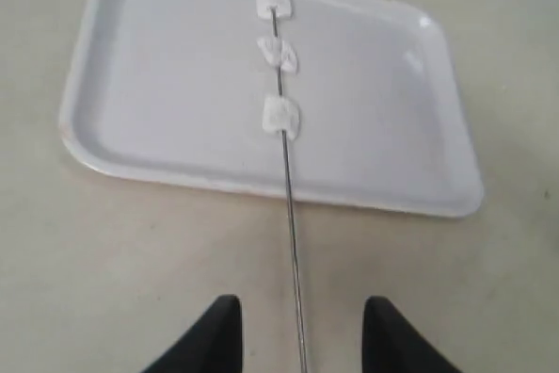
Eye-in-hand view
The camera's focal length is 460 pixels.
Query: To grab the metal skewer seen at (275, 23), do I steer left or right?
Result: left
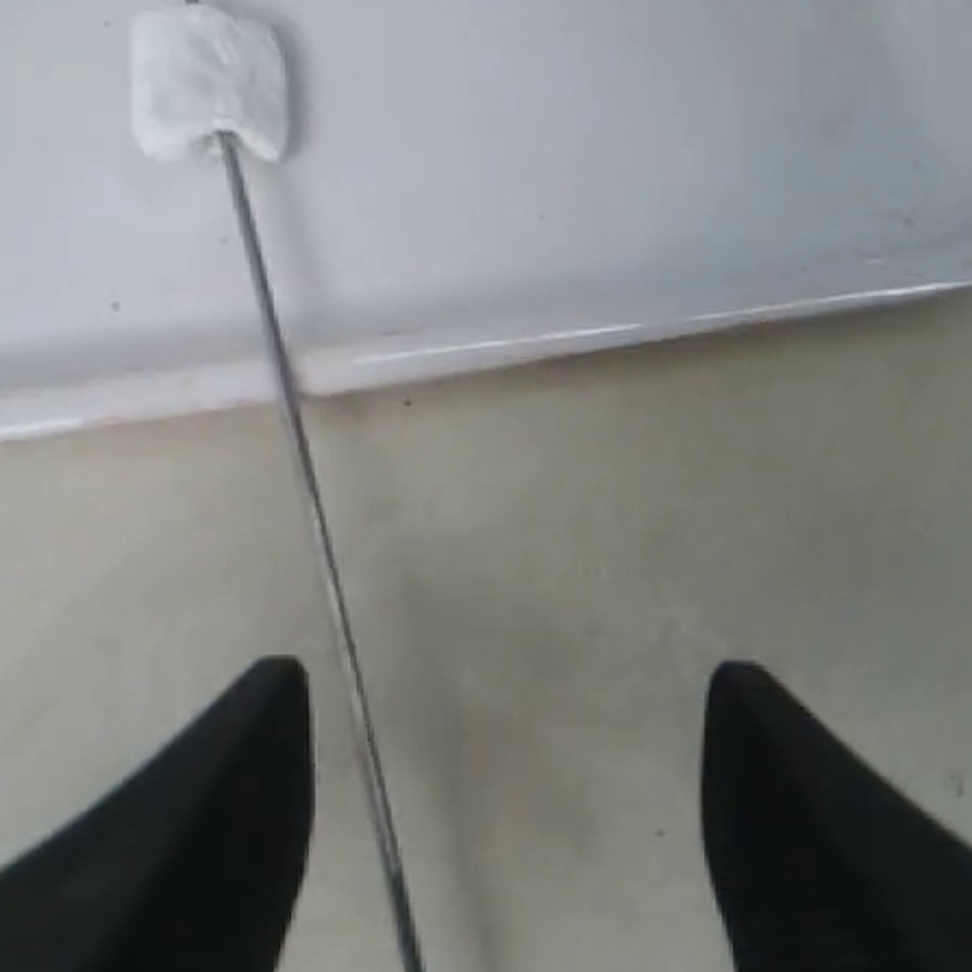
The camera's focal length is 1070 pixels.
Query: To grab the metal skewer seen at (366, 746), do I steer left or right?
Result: left
